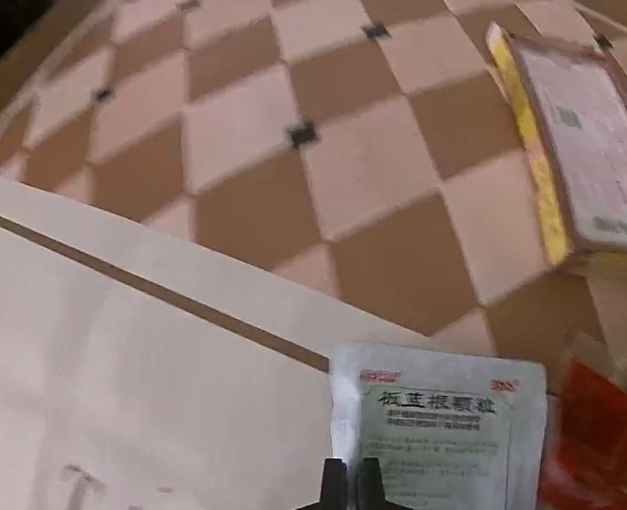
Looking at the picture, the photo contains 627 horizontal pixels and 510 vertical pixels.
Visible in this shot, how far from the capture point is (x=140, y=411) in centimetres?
15.3

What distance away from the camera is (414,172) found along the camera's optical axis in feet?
0.59

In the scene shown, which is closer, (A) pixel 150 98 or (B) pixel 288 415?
(B) pixel 288 415

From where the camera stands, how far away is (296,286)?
166mm

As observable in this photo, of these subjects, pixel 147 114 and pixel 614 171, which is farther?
pixel 147 114

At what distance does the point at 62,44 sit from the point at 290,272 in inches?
10.63

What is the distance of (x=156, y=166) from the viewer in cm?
19.8

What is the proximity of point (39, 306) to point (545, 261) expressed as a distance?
22.5 centimetres

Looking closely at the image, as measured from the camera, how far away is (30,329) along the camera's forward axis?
173 mm

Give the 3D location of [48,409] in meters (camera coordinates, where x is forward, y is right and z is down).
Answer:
(0.157, -0.118, 0.060)

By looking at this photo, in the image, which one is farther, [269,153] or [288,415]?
[269,153]

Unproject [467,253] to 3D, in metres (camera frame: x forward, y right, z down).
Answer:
(0.164, 0.060, -0.002)

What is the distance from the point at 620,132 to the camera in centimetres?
16.6

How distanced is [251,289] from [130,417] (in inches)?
2.77

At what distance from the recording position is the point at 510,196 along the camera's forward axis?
0.17 meters

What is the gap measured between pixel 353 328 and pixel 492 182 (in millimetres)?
88

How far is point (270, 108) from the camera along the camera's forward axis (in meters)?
0.20
